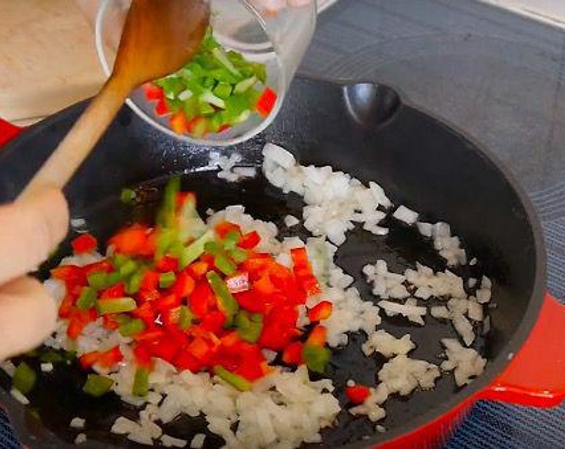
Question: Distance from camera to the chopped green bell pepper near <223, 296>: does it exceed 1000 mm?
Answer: No

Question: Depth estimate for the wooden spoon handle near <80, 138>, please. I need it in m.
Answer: I'd estimate 0.594 m.

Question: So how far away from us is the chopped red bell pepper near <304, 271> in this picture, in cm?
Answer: Estimated at 70.9 cm.

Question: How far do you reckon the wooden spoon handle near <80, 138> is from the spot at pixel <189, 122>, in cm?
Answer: About 12.0 cm.

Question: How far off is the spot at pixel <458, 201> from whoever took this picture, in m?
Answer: The camera is 0.746 m from the spot at pixel <458, 201>.

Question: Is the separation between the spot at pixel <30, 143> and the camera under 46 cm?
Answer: No

